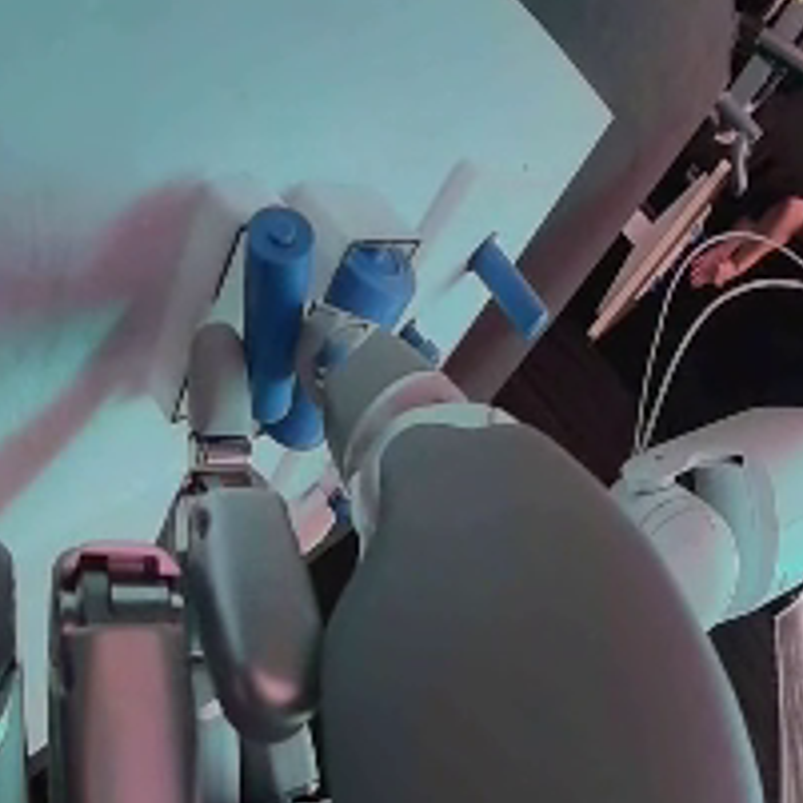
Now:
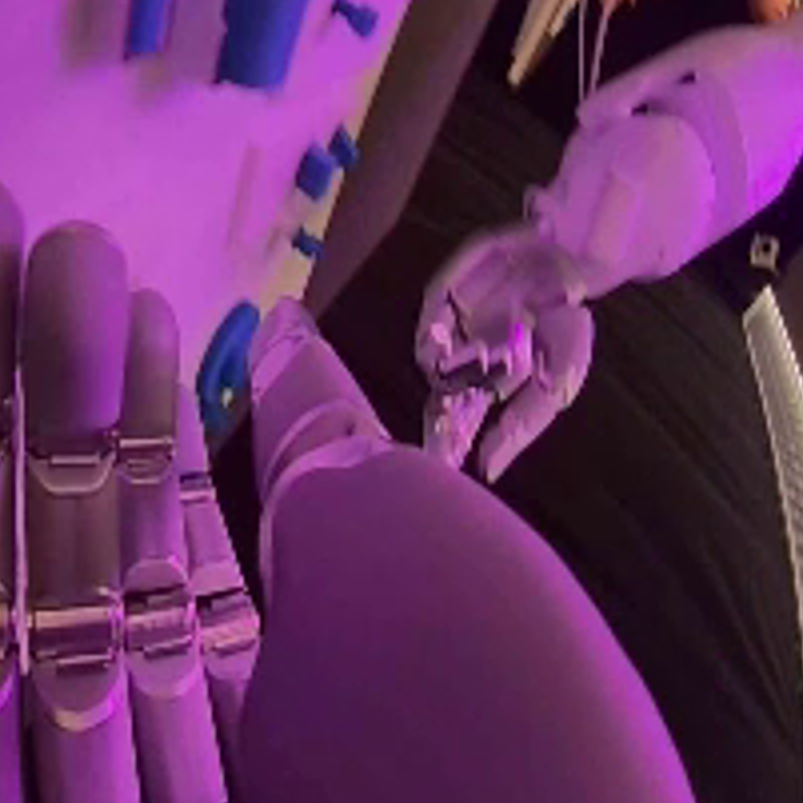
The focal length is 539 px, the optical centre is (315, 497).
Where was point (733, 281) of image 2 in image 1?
hidden
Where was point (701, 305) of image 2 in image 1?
hidden
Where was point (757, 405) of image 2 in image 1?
[773, 705]
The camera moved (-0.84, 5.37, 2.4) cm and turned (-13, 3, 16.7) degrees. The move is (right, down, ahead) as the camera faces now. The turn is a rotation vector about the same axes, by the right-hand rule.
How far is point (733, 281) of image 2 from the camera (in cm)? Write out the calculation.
Same point in image 1: hidden, so can't triangulate
Estimated depth ≈ 242.2 cm
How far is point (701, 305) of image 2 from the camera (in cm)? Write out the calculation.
Same point in image 1: hidden, so can't triangulate
Estimated depth ≈ 227.7 cm
